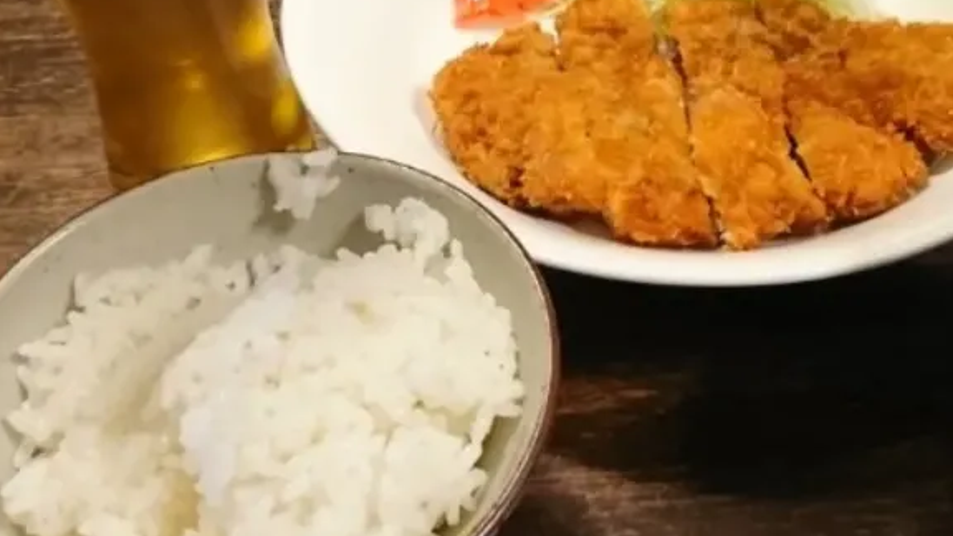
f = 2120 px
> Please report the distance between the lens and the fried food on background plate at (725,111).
53.8 centimetres.
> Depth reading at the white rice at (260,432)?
43.0 centimetres.
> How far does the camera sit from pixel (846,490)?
47.2 centimetres.
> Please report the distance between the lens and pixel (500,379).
44.2 centimetres.
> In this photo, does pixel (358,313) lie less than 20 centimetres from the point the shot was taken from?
No.
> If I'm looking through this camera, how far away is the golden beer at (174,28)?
51.1 centimetres.
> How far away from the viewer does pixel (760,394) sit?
49.0 centimetres.
